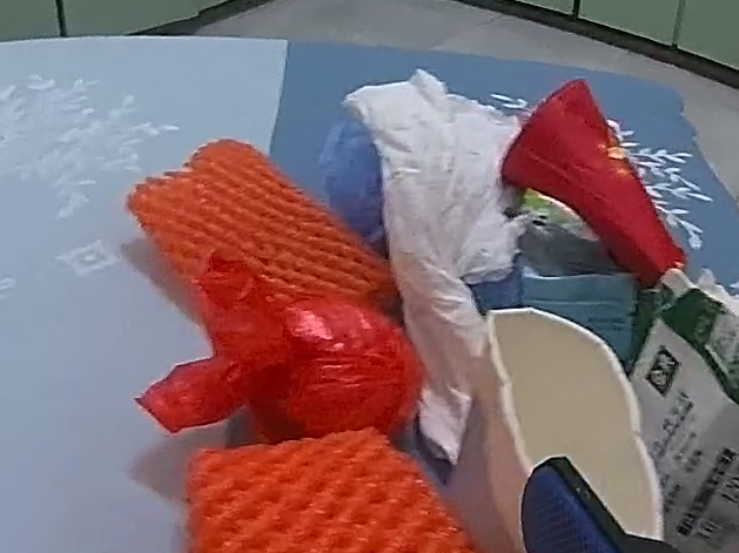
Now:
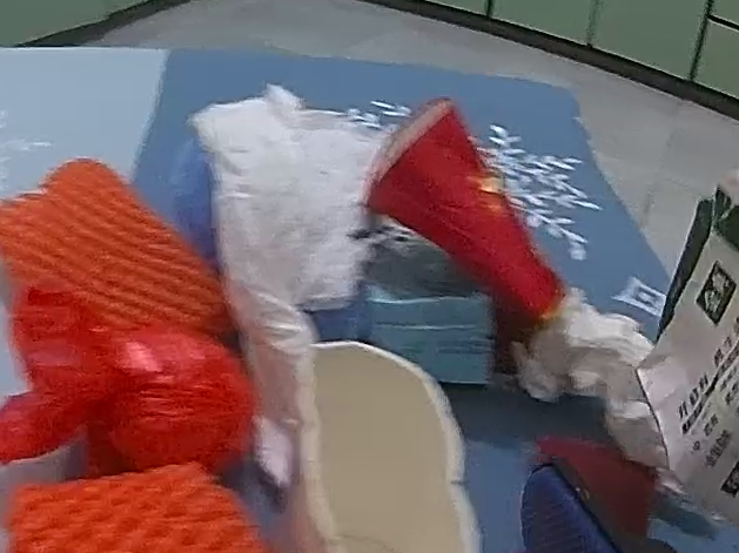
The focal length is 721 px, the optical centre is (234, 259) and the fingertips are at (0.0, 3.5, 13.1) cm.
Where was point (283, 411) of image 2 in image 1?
[448, 380]
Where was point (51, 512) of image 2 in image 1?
[234, 474]
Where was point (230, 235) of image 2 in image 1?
[400, 208]
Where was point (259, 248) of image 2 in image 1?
[427, 221]
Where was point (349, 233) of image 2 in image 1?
[503, 210]
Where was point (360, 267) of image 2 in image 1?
[515, 242]
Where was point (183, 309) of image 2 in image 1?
[341, 283]
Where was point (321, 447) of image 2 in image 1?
[513, 404]
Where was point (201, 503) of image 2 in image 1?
[385, 464]
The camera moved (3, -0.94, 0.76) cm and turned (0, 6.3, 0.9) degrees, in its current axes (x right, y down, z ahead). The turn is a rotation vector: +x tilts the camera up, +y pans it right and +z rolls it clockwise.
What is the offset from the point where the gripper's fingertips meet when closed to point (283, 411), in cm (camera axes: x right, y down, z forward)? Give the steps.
Same point in image 1: (448, 380)
Lens distortion: too large to triangulate
Depth ≈ 23.9 cm
Right of the camera = (x - centre x) × depth / focal length = (283 - 234) × 23.9 / 721 = 1.6 cm
Down from the camera = (y - centre y) × depth / focal length = (411 - 259) × 23.9 / 721 = 5.0 cm
Offset = (right, down, depth) - fingertips = (1.6, 5.0, 23.9) - (0.0, 3.5, 13.1) = (1.6, 1.5, 10.8) cm
Between the fingers? no
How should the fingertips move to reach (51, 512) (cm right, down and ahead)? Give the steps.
Same point in image 1: (234, 474)
Lens distortion: too large to triangulate
Depth ≈ 18.2 cm
Right of the camera ≈ -5.0 cm
Down from the camera ≈ 6.8 cm
Offset = (right, down, depth) - fingertips = (-5.0, 6.8, 18.2) - (0.0, 3.5, 13.1) = (-5.0, 3.3, 5.1) cm
Between the fingers? no
